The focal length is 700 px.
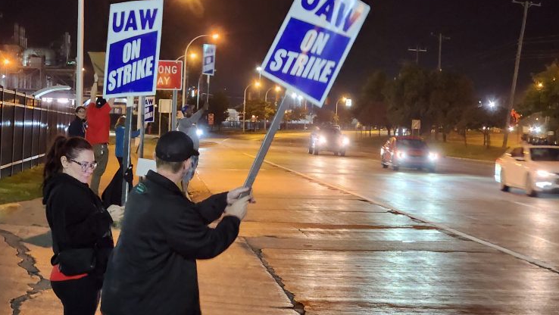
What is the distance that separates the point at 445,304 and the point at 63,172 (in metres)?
4.62

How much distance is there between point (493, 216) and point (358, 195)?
4.23 m

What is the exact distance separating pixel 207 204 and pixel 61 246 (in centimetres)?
97

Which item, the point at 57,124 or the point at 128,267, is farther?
the point at 57,124

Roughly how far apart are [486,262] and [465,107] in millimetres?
56304

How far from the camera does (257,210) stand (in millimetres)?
14587

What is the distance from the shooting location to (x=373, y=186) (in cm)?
2107

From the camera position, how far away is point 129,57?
731 centimetres

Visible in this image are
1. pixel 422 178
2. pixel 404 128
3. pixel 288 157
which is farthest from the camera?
pixel 404 128

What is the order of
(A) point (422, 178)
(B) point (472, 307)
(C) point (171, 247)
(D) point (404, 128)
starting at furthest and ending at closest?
(D) point (404, 128) → (A) point (422, 178) → (B) point (472, 307) → (C) point (171, 247)

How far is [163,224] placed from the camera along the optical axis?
326 centimetres

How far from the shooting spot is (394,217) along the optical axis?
14.0 m

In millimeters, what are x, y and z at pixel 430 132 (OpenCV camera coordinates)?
(15829, -2586, 73589)

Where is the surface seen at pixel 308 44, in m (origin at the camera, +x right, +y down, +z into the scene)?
(0.16, -0.63, 3.90)

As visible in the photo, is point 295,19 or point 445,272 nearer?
point 295,19

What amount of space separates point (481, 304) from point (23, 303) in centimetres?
468

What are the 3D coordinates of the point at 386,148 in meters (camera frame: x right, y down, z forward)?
(4.65, -0.38, 30.47)

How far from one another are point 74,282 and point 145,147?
124 ft

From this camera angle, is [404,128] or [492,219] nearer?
[492,219]

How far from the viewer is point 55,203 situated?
4.02 meters

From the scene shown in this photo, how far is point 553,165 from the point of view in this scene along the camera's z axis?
18.9 m

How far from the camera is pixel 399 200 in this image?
17.4 m

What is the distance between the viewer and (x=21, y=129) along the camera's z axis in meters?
18.4
